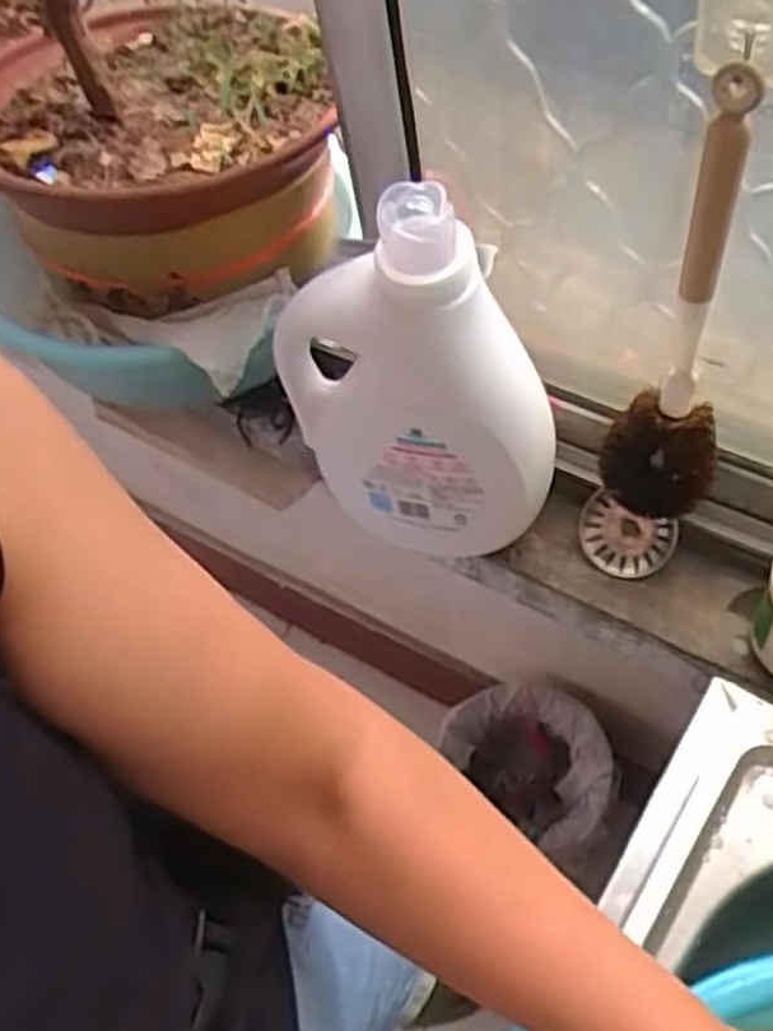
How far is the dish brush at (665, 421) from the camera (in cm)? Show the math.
Edges: (753, 65), (639, 516)
Physical size across the view: about 28.7 cm
Size in the image = sqrt((753 - 639)^2 + (516 - 65)^2) = 465 px
Focal length: about 950 px
Distance from the camera = focal length * physical size / size in the image = 950 * 28.7 / 465 = 58.6 cm
